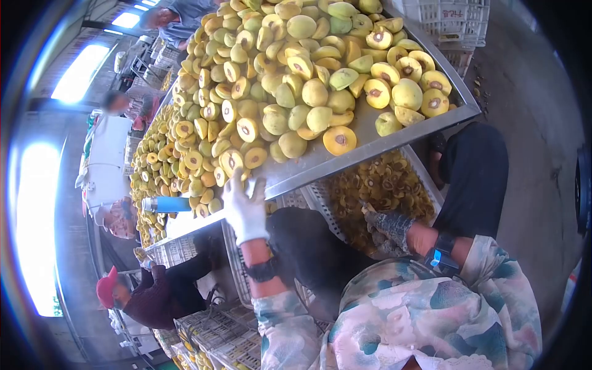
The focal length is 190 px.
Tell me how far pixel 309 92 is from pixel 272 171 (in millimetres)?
237

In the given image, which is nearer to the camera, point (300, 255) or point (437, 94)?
point (437, 94)

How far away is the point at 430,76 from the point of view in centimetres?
25.7

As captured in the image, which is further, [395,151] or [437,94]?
[395,151]

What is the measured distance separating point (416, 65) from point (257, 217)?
1.433 ft

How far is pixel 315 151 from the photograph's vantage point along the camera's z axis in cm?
44.2

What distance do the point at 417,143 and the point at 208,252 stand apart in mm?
1332

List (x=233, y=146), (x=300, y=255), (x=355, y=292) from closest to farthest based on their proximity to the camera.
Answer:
(x=355, y=292) → (x=300, y=255) → (x=233, y=146)

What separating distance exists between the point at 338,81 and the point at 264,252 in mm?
358

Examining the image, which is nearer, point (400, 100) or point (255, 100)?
point (400, 100)

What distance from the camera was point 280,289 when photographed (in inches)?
13.18

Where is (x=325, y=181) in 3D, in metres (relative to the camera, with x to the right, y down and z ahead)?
(0.087, -0.036, 0.709)

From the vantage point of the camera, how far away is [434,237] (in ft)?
0.890

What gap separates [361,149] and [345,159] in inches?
1.48

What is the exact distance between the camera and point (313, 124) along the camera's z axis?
1.226ft

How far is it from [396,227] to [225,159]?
431 mm

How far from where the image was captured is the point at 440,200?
1.295ft

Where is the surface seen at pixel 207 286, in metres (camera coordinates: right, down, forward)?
(-0.770, 0.782, 1.264)

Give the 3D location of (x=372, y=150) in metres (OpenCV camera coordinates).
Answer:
(0.129, -0.074, 0.326)

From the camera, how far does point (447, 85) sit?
24.4 cm

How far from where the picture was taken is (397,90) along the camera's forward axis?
11.26 inches

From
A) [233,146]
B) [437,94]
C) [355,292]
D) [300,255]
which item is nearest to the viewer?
[437,94]

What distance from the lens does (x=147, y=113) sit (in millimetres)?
1133
